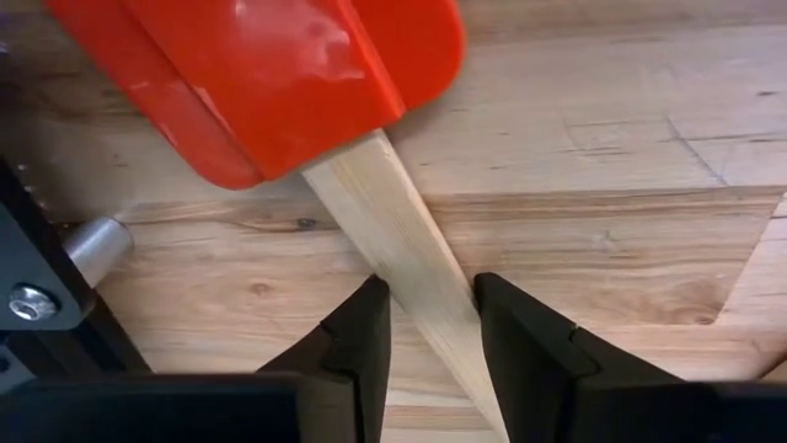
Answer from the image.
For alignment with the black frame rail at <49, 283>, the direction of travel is left.
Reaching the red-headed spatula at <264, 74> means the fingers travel 0.03 meters left, 0.06 meters up and 0.03 meters back.
